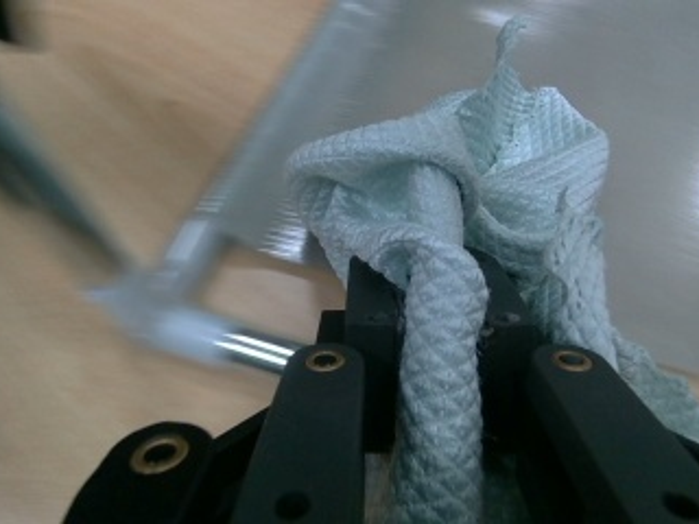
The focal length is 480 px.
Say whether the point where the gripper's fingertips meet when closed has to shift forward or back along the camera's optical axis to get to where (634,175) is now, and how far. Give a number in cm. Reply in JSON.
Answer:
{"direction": "forward", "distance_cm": 2.4}

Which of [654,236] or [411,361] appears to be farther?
[654,236]

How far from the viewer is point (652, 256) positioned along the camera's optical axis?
0.121m

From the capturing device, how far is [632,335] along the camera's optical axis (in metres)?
0.110

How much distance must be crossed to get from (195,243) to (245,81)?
7.0 cm

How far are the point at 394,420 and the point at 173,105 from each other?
0.450 feet

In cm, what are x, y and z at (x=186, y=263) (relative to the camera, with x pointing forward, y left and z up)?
(13.0, 4.3, 0.0)

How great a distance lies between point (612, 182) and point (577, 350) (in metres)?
0.085

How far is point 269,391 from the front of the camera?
0.352 feet

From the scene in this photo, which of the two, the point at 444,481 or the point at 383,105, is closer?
the point at 444,481

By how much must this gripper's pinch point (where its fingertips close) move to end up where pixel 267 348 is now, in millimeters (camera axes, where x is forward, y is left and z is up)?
(4, 36, -14)

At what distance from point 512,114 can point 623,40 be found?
0.351ft

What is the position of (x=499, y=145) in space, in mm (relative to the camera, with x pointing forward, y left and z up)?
(102, -33, 26)

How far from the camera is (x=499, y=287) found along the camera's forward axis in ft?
0.270

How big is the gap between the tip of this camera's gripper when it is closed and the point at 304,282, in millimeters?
27

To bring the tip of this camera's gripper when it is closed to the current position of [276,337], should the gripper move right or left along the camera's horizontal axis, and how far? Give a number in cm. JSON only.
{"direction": "left", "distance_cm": 3.4}

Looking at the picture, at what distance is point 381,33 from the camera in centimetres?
18.2

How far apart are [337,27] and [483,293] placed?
0.487ft

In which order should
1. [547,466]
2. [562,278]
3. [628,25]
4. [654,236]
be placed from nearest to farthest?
[547,466]
[562,278]
[654,236]
[628,25]

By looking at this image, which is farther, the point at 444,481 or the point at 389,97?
the point at 389,97

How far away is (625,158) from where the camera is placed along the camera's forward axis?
0.459 ft

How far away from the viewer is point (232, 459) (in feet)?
0.210

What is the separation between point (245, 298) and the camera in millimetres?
123

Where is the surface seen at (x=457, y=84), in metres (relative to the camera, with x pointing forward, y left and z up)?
(0.163, -0.038, 0.062)

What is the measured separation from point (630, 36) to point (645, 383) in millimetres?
151

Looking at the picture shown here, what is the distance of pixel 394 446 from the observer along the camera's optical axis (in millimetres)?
74

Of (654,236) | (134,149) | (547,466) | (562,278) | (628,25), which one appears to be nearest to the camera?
(547,466)
